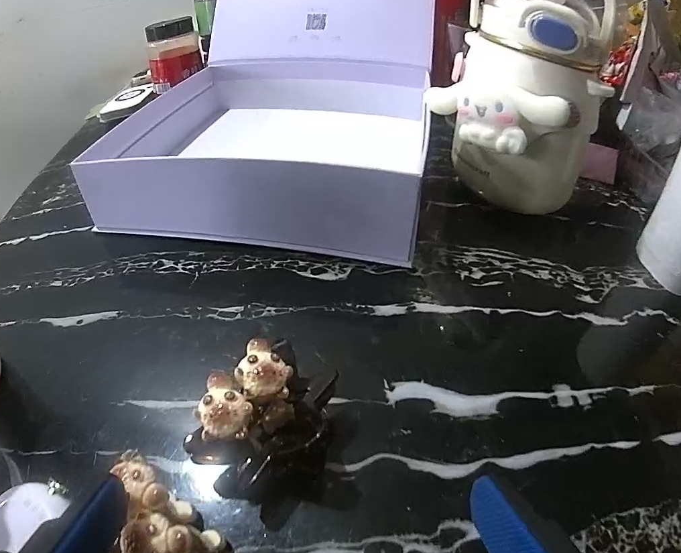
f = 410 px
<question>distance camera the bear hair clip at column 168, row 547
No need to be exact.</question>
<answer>91 millimeters.</answer>
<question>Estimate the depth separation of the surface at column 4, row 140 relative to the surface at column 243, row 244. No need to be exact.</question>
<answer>311 millimeters.</answer>
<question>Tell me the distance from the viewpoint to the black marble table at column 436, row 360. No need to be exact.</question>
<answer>189 millimeters.</answer>
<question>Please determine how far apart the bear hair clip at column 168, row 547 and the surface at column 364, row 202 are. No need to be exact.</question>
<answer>179 millimeters.</answer>
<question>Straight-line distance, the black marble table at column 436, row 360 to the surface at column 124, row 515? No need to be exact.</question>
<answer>148 millimeters.</answer>
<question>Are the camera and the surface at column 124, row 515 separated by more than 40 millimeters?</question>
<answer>Yes.</answer>
